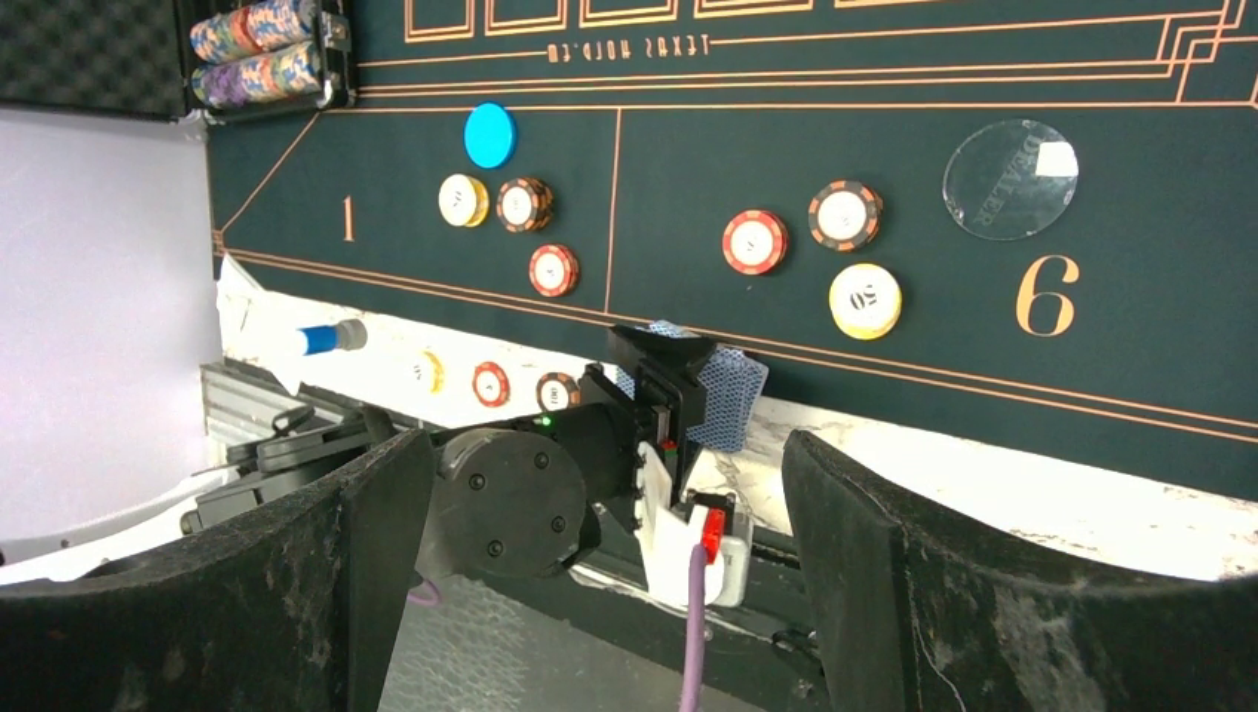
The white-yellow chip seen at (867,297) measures 4.0 cm across.
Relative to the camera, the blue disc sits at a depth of 51.5 cm.
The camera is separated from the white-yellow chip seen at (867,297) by 38.0 cm.
